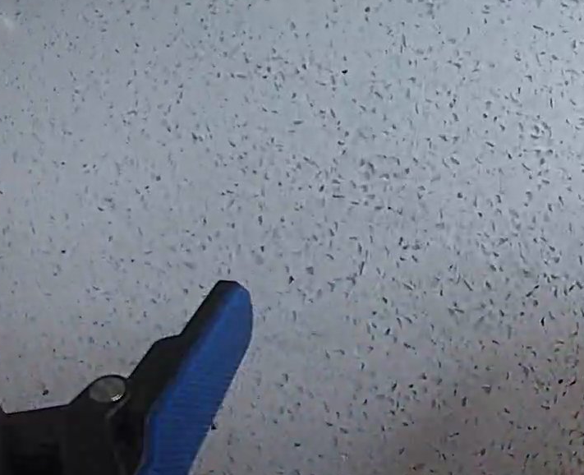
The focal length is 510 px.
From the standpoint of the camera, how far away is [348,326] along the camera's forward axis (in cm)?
15.8

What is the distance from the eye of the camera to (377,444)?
5.95 inches

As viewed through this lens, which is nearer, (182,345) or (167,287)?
(182,345)

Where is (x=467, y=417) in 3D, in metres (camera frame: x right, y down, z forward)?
(0.051, 0.058, 0.144)

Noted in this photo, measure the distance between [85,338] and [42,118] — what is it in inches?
3.91

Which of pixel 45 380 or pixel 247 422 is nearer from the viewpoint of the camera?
pixel 247 422

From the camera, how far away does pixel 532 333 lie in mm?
141

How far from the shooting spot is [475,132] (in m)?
0.154

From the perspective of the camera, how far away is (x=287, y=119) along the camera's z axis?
17.4 cm

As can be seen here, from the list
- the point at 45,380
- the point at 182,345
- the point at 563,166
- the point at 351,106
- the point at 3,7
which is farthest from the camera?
the point at 3,7

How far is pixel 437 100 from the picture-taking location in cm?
15.9

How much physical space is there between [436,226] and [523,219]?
0.028 m

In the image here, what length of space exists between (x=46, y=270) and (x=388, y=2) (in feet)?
0.578

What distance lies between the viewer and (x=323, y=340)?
16.0 cm

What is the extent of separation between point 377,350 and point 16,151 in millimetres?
183

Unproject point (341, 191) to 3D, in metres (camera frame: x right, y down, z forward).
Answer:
(0.016, -0.015, 0.165)

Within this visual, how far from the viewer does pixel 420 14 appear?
165 mm

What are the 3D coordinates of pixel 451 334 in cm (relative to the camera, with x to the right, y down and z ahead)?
(4.8, 3.1, 14.9)

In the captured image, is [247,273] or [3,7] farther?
[3,7]

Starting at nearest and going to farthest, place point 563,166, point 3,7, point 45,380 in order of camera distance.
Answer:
point 563,166
point 45,380
point 3,7

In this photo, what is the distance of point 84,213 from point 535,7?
193mm

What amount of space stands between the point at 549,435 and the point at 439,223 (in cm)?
7.8

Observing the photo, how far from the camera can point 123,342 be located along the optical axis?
7.14 inches
